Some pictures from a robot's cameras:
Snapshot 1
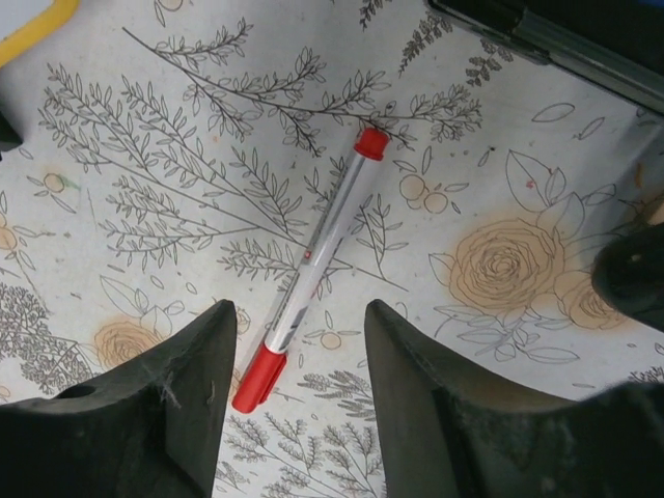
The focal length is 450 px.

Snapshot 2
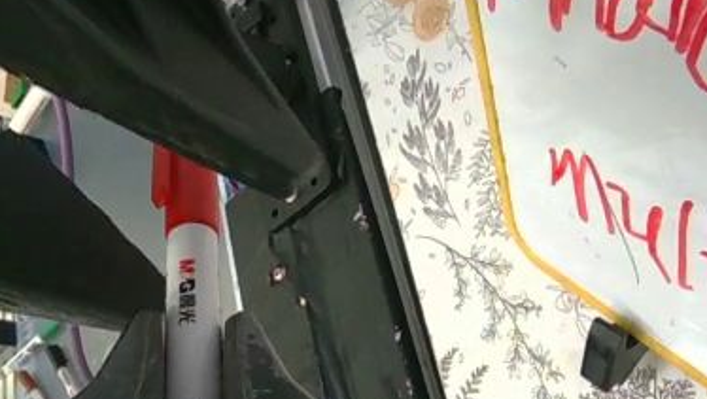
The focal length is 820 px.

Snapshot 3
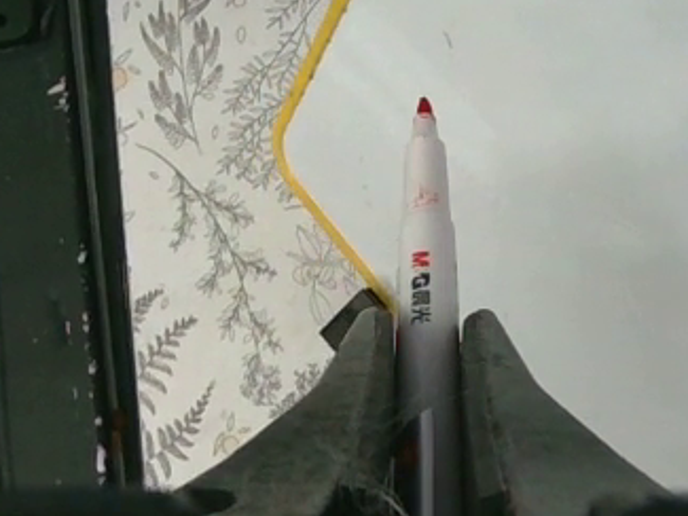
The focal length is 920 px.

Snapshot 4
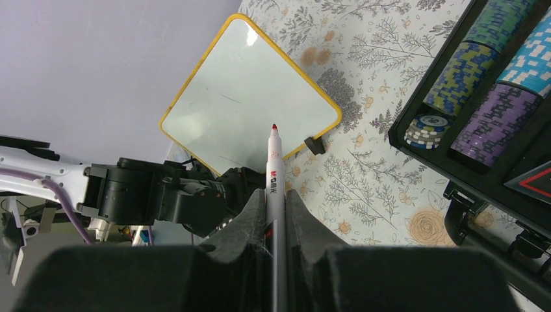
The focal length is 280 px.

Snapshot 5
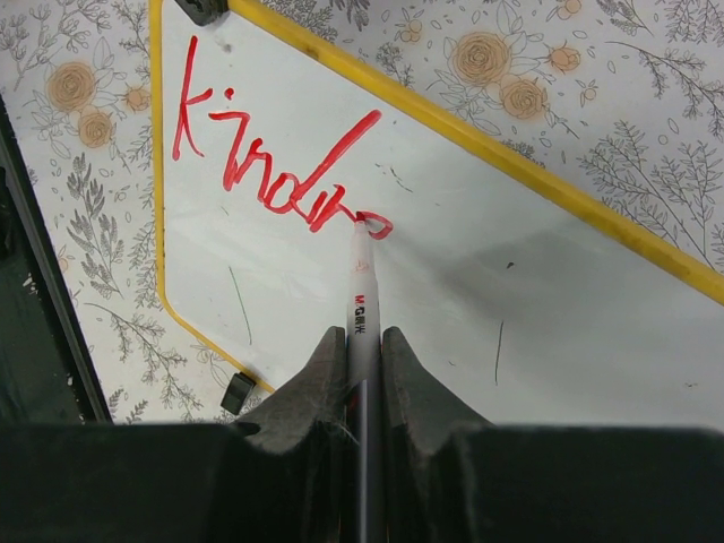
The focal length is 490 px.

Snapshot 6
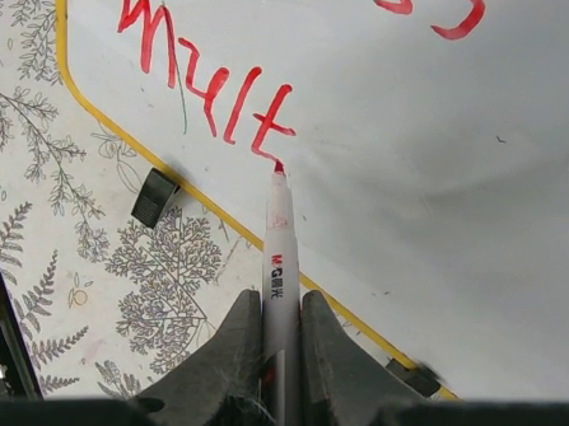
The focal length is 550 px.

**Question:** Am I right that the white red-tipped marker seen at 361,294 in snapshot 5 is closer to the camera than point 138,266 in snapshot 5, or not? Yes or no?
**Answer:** Yes.

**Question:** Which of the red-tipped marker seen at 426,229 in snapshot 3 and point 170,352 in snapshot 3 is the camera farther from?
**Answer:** Point 170,352 in snapshot 3.

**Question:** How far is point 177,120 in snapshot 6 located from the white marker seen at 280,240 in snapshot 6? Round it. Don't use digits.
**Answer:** Eleven centimetres.

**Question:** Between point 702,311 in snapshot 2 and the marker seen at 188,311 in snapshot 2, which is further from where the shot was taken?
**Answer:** Point 702,311 in snapshot 2.

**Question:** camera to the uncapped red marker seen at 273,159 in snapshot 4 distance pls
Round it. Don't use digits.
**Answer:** Sixteen centimetres.

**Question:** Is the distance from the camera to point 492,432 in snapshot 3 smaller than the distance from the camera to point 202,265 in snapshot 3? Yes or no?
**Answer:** Yes.

